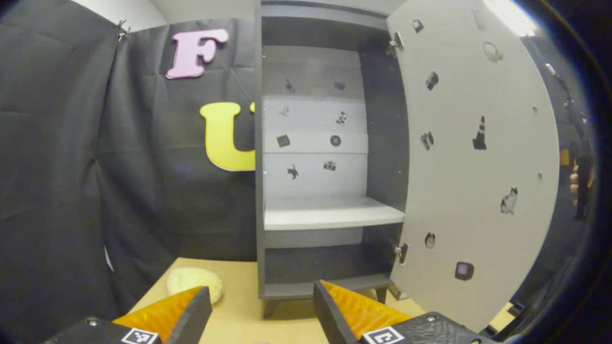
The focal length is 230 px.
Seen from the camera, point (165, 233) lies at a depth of 773 millimetres.
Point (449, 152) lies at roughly 371 millimetres from the camera.
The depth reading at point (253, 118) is 852 millimetres.
